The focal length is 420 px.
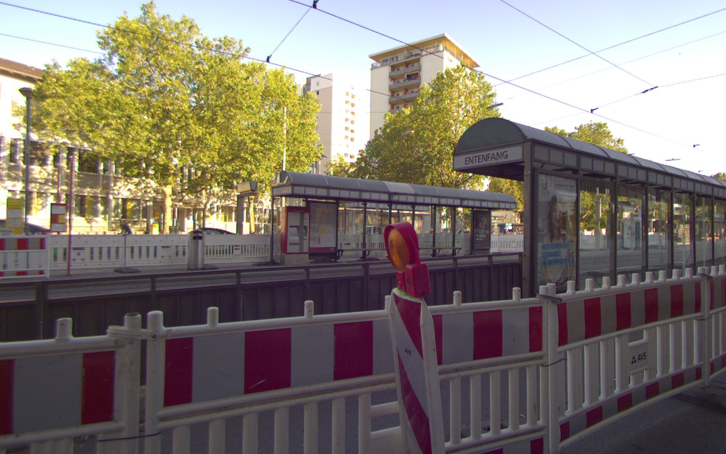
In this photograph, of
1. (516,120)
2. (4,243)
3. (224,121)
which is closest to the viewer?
(516,120)

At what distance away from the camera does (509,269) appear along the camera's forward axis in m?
6.08

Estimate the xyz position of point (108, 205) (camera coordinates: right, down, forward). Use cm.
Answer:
(-2256, -182, 3775)

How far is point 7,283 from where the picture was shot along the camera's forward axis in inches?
117

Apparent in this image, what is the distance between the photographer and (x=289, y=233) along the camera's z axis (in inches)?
570

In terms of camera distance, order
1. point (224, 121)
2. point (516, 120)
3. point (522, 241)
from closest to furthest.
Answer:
point (522, 241) < point (516, 120) < point (224, 121)

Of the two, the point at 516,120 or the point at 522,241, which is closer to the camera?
the point at 522,241

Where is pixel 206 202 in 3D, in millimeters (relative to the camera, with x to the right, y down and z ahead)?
(-15806, -2392, 42733)

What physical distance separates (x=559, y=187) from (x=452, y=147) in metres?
1.92

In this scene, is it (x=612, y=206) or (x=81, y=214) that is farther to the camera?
(x=81, y=214)

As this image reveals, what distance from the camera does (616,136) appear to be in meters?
64.8

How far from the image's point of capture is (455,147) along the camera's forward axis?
24.5 ft

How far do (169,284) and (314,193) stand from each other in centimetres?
590

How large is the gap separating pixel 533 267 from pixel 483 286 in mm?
1078

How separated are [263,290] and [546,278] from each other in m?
5.85

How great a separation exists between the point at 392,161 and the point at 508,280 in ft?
180

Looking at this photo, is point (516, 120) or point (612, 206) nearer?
point (516, 120)

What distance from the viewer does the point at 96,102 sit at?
96.1 ft

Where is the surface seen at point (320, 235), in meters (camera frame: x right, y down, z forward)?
(-1.58, 0.32, 15.72)

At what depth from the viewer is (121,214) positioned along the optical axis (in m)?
39.4

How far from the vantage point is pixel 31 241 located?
9.71 metres

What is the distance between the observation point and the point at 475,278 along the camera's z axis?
5.68 m

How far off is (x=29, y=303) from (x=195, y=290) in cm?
283
